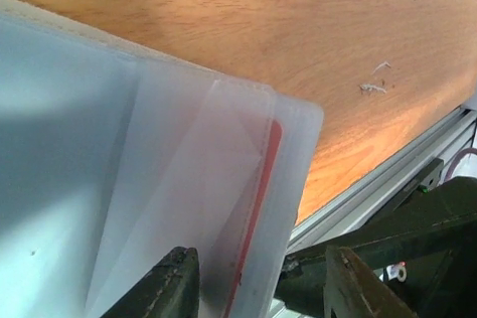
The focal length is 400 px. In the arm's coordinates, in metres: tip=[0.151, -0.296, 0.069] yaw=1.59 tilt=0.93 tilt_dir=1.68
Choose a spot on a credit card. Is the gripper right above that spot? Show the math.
Credit card: pixel (261, 194)
Going straight down, the gripper lands at: (243, 259)
Gap right in the image ≈ 0.007 m
Gap up in the image ≈ 0.016 m
Image right, in the arm's axes = (cos(yaw), sin(yaw)) = (cos(1.59), sin(1.59)) = (-0.019, 1.000)
Image up, in the arm's axes = (-sin(yaw), cos(yaw)) = (-1.000, -0.019)
Move = gap right × image right + gap up × image up = 0.007 × (-0.019, 1.000) + 0.016 × (-1.000, -0.019) = (-0.016, 0.007) m
Target = tip + move = (0.151, -0.296) + (-0.016, 0.007) = (0.135, -0.289) m
Distance to move = √((-0.016)² + 0.007²) = 0.017 m
Lined up (within 0.02 m)? 0.017 < 0.02, so yes
